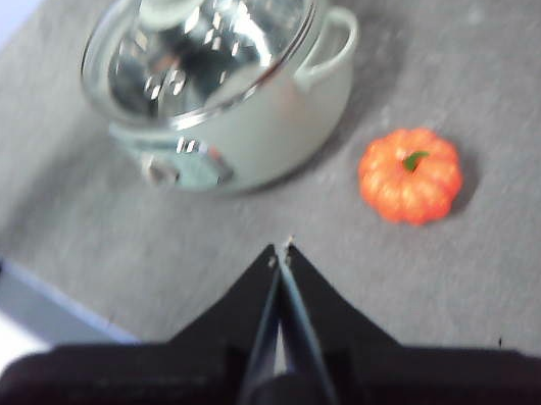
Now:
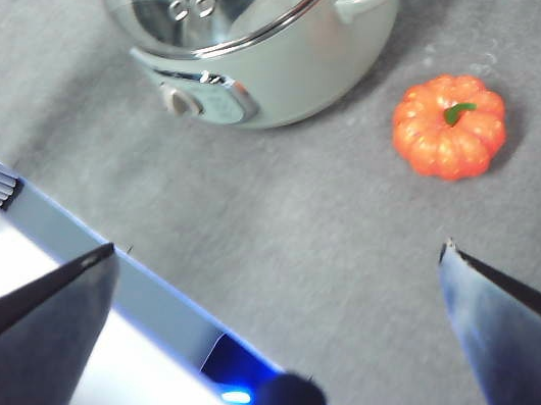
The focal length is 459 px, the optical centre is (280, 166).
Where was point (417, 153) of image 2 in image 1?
[383, 200]
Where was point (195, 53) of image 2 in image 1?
[170, 121]
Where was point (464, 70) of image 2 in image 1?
[419, 126]
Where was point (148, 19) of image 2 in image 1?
[125, 101]
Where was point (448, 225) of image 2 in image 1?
[421, 267]
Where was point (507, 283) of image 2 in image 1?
on the gripper
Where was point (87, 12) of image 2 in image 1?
[67, 101]
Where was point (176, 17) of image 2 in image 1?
[151, 97]
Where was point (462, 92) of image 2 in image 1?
[417, 142]
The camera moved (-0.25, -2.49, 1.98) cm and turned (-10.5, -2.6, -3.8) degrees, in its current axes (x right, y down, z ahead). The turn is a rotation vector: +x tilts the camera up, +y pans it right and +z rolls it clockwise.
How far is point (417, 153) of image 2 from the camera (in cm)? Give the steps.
Same point in image 1: (383, 200)
Lens distortion: small
Corrected for the turn = (383, 200) rotated by (10.5, 2.6, 3.8) degrees = (406, 123)
Disparity in y = 123 - 153 = -30 px
Pixels from centre = 123 - 166 = -43 px
Depth = (focal length · move down - pixels from centre · move ahead) / disparity = (459 · (-2.49) - (-43) · 1.98) / (-30) = (-1142.91 - (-85.14)) / (-30) = -1057.77 / (-30) = 35.3 cm
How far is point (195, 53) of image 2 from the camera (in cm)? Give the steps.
Same point in image 1: (170, 121)
Lens distortion: small
Corrected for the turn = (170, 121) rotated by (10.5, 2.6, 3.8) degrees = (194, 28)
Disparity in y = 28 - 53 = -25 px
Pixels from centre = 28 - 166 = -138 px
Depth = (focal length · move down - pixels from centre · move ahead) / disparity = (459 · (-2.49) - (-138) · 1.98) / (-25) = (-1142.91 - (-273.24)) / (-25) = -869.67 / (-25) = 34.8 cm
